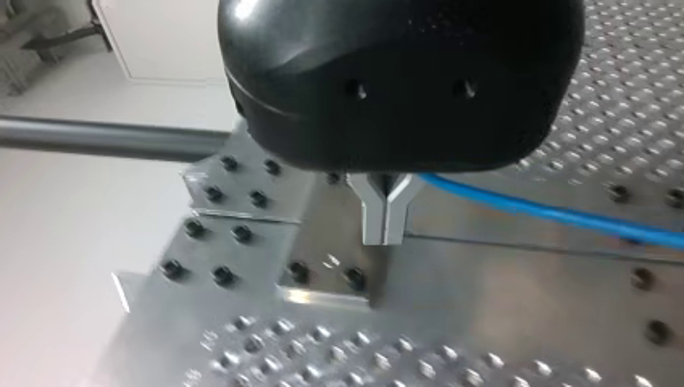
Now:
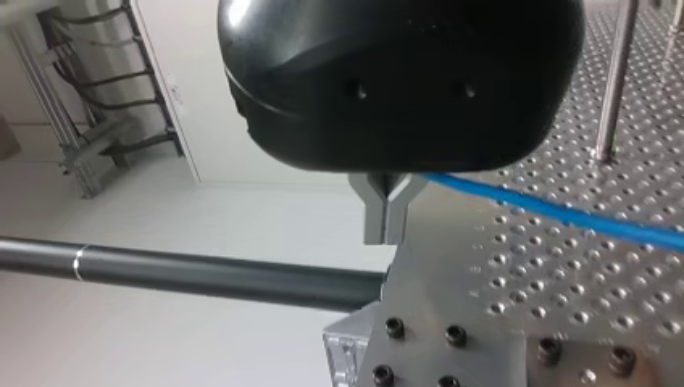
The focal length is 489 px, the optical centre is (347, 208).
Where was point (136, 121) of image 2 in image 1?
[58, 12]
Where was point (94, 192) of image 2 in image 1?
[21, 89]
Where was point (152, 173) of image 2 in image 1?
[80, 69]
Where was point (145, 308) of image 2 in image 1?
[82, 202]
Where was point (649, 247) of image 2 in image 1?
hidden
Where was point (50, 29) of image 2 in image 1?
out of view
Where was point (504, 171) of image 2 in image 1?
hidden
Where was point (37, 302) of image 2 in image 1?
out of view
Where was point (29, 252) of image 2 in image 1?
out of view
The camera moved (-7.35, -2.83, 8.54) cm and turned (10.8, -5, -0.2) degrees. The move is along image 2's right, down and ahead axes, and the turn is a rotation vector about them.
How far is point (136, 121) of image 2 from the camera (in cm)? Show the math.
Match in image 1: (58, 12)
Lens distortion: small
Without the rotation = (58, 12) rotated by (-10.8, 5, 0.2) degrees = (127, 118)
Shift in x = 127 - 136 = -9 px, too small to triangulate
Depth ≈ 197.1 cm
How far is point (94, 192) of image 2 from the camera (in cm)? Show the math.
Match in image 1: (21, 89)
Lens distortion: small
Without the rotation = (21, 89) rotated by (-10.8, 5, 0.2) degrees = (87, 186)
Shift in x = 87 - 94 = -7 px, too small to triangulate
Depth ≈ 185.6 cm
